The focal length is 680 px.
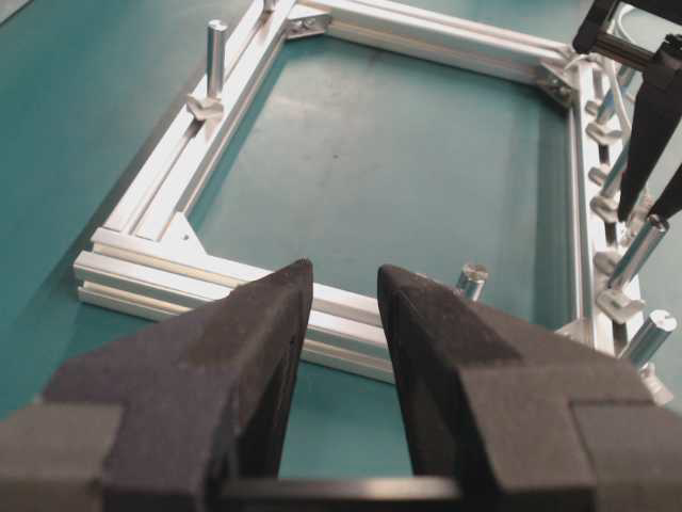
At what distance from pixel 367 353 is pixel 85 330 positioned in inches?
5.77

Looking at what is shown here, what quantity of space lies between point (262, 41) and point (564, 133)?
24.9 centimetres

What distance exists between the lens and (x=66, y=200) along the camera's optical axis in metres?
0.414

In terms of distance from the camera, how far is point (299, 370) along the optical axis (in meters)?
0.353

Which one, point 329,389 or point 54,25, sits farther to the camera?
point 54,25

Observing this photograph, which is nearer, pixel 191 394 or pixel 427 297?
pixel 191 394

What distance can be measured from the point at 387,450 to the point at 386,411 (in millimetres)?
22

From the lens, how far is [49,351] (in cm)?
34.1

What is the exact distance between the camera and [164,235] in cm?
38.2

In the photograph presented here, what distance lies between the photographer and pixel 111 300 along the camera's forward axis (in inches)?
14.08

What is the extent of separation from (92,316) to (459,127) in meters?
0.309

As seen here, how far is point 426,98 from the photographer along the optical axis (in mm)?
545

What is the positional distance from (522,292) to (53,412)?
1.221 ft

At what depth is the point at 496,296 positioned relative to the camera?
409mm

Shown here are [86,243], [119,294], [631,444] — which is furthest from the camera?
[86,243]

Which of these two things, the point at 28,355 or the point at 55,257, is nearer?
the point at 28,355

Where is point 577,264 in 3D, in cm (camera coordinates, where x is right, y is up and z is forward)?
(15.1, -0.8, 41.5)

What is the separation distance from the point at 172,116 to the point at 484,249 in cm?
23.7

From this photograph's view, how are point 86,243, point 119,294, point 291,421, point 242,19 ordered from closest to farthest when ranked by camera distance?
1. point 291,421
2. point 119,294
3. point 86,243
4. point 242,19

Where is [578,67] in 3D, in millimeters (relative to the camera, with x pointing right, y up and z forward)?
(204, 151, 555)

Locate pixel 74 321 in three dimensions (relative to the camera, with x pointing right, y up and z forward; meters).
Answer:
(-0.134, -0.037, 0.355)

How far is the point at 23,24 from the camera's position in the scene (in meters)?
0.538

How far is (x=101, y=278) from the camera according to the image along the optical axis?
351 millimetres
